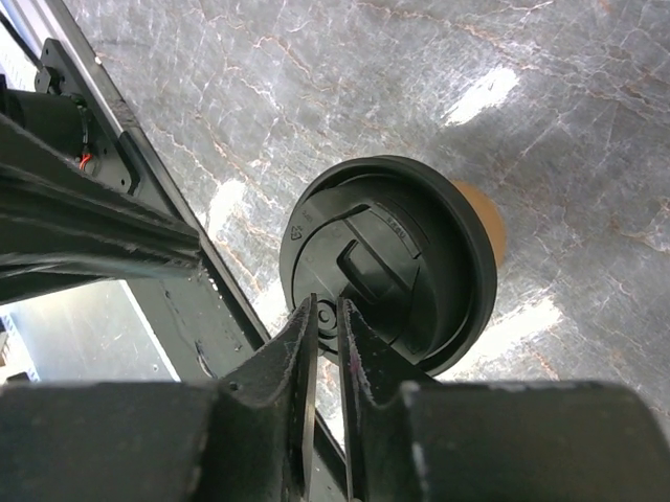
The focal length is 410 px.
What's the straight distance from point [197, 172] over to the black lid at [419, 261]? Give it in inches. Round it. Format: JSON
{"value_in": 11}
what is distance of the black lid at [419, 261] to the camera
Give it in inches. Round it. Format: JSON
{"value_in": 5}
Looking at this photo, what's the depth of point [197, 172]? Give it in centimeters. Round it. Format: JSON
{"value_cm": 34}
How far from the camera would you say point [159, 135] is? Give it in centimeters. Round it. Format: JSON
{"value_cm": 36}
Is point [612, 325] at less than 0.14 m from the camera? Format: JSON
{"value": false}
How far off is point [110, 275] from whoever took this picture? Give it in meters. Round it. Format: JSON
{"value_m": 0.12}
